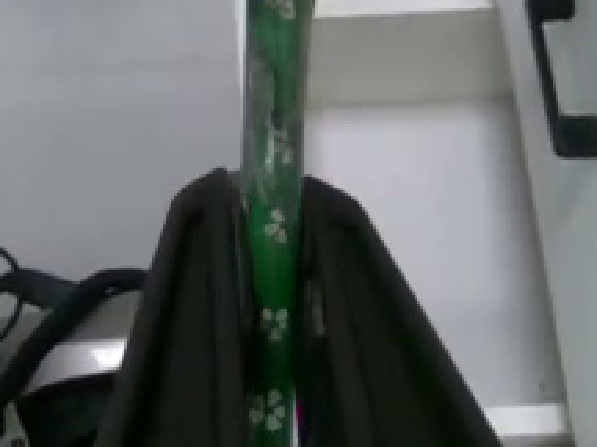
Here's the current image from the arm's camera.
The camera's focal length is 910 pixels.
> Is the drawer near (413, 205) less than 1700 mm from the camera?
yes
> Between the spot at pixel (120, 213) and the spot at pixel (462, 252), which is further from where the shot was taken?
the spot at pixel (120, 213)
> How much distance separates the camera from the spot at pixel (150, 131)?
about 1171 mm
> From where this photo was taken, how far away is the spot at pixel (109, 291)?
about 881 mm
